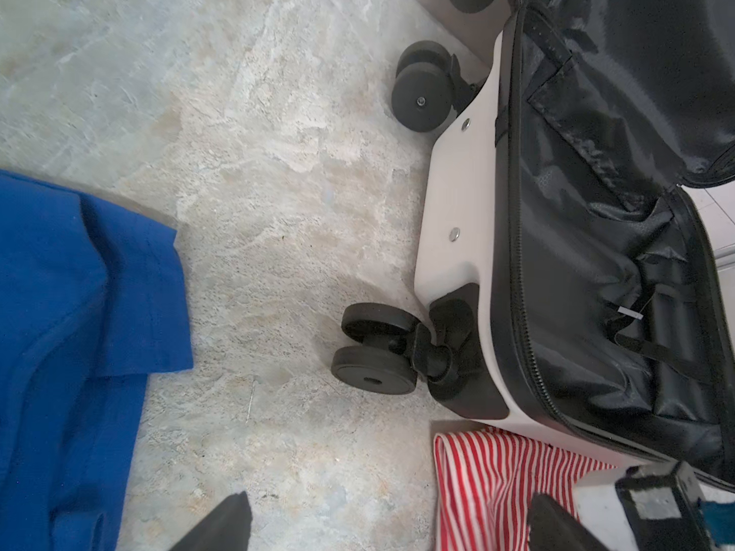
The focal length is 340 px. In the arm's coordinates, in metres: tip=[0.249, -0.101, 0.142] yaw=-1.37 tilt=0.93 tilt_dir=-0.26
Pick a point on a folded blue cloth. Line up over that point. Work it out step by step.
Folded blue cloth: at (25, 335)
Spot straight below the gripper: (267, 477)
Offset right in the picture ≈ -0.117 m
Offset up in the picture ≈ 0.063 m
Picture right, in the arm's axes = (cos(yaw), sin(yaw)) = (cos(-1.37), sin(-1.37)) = (0.199, -0.980)
Picture up, in the arm's axes = (-sin(yaw), cos(yaw)) = (0.980, 0.199)
Move = offset right × picture right + offset up × picture up = -0.117 × (0.199, -0.980) + 0.063 × (0.980, 0.199) = (0.038, 0.127) m
New position = tip + move = (0.249, -0.101) + (0.038, 0.127) = (0.287, 0.026) m
Distance to move = √(0.038² + 0.127²) = 0.133 m
Lined up to begin with (within 0.02 m)? 0.133 ≥ 0.02, so no
